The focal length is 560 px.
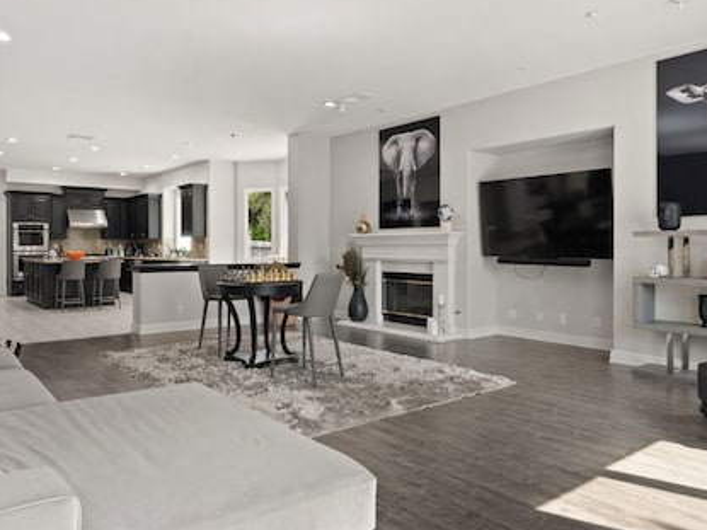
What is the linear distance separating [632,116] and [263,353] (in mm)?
4205

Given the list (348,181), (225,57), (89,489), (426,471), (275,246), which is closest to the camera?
(89,489)

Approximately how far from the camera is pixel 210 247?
35.8 ft

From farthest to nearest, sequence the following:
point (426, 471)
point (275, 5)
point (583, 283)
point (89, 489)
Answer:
point (583, 283) → point (275, 5) → point (426, 471) → point (89, 489)

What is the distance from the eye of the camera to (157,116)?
7122mm

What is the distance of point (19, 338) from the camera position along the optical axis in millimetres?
6853

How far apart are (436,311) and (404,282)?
0.77m

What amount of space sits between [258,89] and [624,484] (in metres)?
4.94

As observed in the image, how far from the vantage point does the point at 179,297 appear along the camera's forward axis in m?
7.43

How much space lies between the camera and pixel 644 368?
17.0ft

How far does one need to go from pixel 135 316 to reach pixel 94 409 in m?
5.49

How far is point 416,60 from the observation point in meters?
5.16

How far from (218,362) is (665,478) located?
3736 millimetres

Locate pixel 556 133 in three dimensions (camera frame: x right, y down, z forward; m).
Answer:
(2.13, -1.40, 5.96)

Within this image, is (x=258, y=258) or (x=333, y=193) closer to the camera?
(x=333, y=193)

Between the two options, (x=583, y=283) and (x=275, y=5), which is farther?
(x=583, y=283)

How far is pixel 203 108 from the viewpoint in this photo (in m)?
6.70

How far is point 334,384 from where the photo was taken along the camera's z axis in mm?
4533

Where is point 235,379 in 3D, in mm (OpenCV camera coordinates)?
(-989, 947, 4646)

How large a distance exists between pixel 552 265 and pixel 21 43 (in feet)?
18.8

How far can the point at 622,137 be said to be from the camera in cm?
541

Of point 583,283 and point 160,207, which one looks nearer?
point 583,283

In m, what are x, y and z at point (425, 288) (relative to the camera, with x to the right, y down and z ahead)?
(0.92, 0.30, 7.36)
